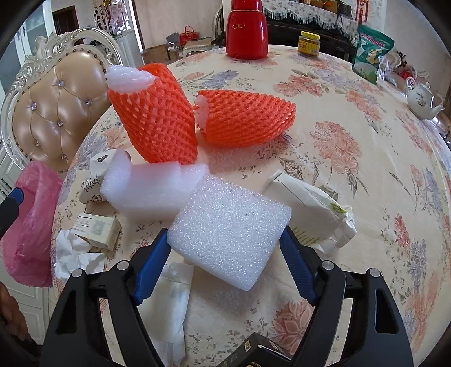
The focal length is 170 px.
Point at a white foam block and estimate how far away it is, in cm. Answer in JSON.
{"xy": [230, 226], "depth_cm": 10.9}
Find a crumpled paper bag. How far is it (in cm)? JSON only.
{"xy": [316, 214], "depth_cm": 11.9}
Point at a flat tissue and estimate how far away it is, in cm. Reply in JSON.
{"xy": [169, 296], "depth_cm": 10.7}
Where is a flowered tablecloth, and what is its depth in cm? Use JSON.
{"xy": [352, 147], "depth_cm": 21.6}
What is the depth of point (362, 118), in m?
0.261
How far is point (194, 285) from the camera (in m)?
0.133
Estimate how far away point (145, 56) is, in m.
2.697
